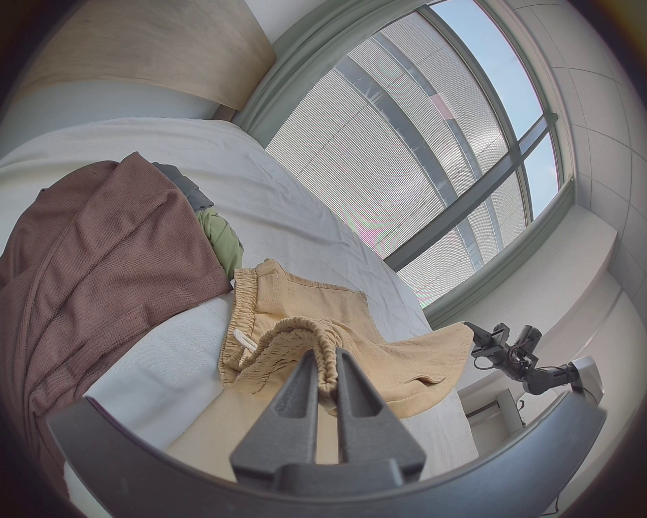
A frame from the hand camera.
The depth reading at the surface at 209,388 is 13.7 cm.
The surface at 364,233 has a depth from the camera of 136.5 cm.
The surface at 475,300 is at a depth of 150.4 cm.
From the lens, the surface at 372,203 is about 123.3 cm away.
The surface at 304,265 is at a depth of 44.5 cm.
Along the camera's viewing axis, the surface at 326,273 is 50.3 cm out.
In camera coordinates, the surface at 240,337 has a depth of 16.1 cm.
